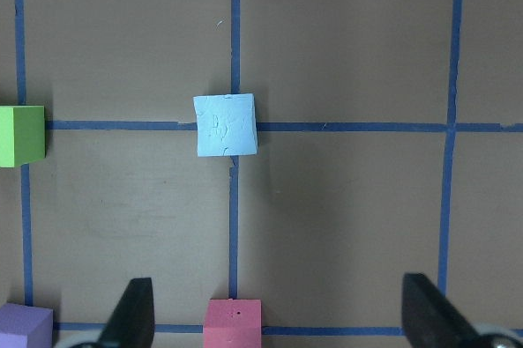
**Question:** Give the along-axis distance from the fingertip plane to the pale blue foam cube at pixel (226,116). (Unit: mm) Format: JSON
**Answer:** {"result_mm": 244}

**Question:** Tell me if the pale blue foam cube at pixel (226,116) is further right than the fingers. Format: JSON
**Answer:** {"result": false}

